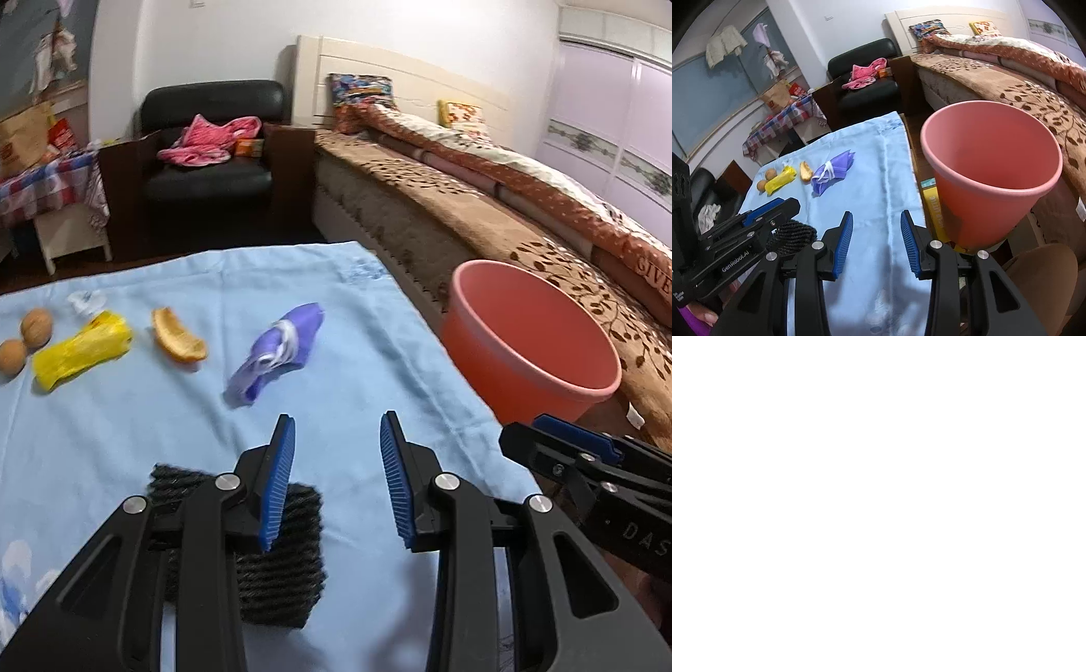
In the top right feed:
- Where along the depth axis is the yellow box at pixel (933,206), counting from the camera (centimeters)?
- about 37.8 cm
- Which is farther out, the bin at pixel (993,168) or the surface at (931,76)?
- the surface at (931,76)
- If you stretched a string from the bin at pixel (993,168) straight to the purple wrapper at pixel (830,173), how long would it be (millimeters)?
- about 339 mm
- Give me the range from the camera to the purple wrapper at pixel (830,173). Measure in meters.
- about 0.254 m
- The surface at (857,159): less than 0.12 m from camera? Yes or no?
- no
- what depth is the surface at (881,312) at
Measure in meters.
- about 0.103 m
